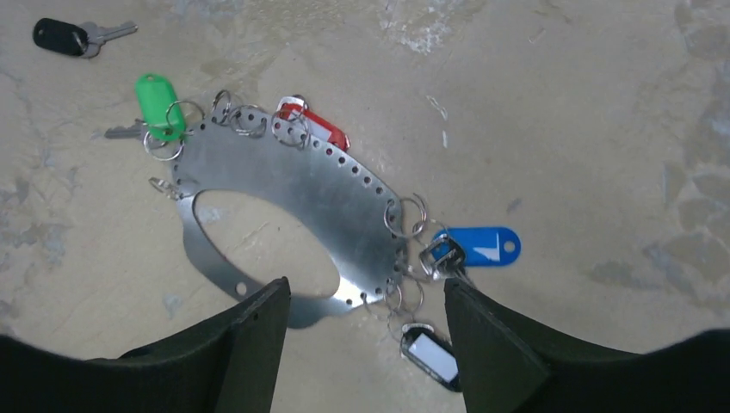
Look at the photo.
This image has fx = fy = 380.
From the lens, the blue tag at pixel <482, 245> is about 21.0 centimetres away.
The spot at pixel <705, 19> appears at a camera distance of 18.5 centimetres.
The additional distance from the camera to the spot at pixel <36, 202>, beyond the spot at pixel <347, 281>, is 5.4 centimetres.
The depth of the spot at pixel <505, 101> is 20.6 centimetres.
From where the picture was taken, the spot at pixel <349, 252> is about 22.8 centimetres away.
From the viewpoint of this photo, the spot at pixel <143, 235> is 26.2 centimetres away.
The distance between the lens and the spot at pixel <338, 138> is 22.6 centimetres.
